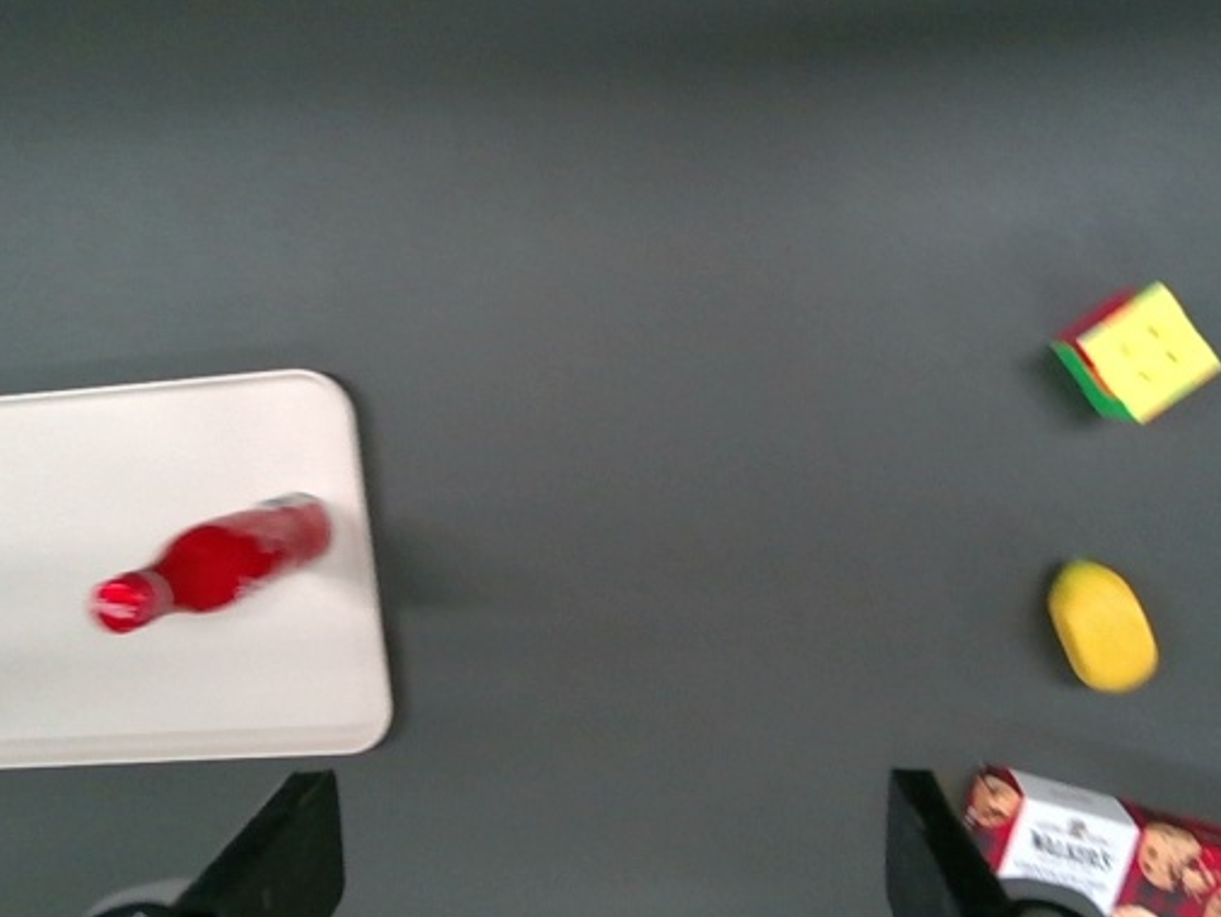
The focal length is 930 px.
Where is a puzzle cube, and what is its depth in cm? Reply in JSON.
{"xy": [1137, 358], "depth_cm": 53.0}
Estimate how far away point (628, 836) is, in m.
0.648
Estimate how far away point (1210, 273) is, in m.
0.572
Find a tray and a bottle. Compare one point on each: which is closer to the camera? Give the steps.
Tray: pixel (15, 498), depth: about 64.4 cm
Bottle: pixel (230, 553), depth: about 48.3 cm
Compare the depths: 48.3 < 64.4
Closer to the camera: bottle
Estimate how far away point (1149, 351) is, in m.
0.529
